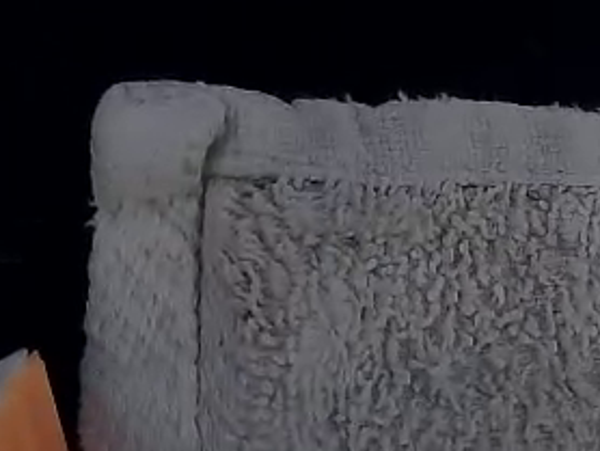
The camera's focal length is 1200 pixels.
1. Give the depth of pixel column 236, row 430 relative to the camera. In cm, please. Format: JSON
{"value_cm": 11.8}
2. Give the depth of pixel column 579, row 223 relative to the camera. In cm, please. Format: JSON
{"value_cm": 13.2}
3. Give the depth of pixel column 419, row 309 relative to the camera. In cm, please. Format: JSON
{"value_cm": 12.6}
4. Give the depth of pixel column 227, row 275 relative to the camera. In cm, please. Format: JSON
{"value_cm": 12.1}
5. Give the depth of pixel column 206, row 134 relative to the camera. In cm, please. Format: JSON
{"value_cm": 12.1}
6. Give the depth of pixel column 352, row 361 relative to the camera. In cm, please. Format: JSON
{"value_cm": 12.3}
